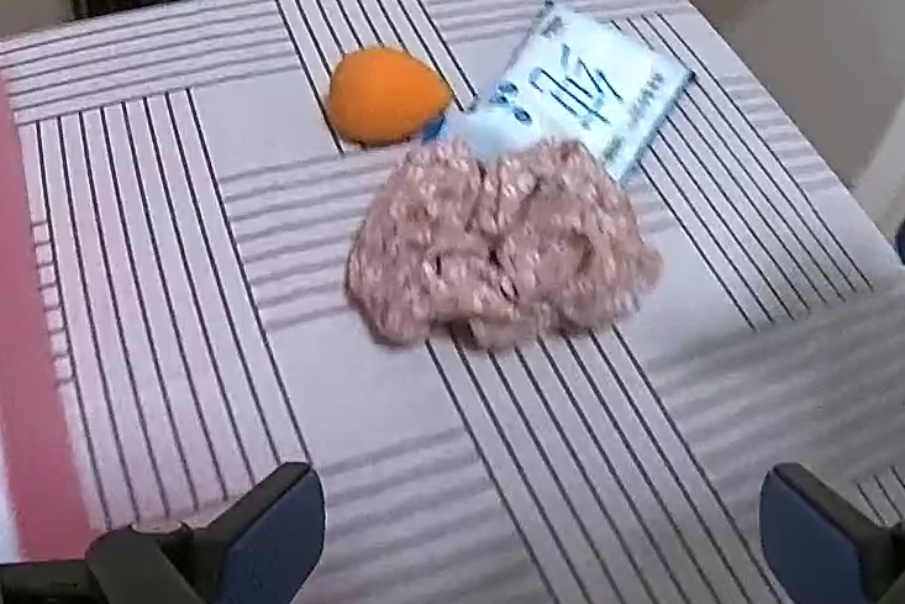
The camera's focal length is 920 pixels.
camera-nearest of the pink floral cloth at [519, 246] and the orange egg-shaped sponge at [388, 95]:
the pink floral cloth
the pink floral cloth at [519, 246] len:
4.1 inches
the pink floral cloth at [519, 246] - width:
2.6 inches
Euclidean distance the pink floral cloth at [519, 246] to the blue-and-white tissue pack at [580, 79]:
5.0 inches
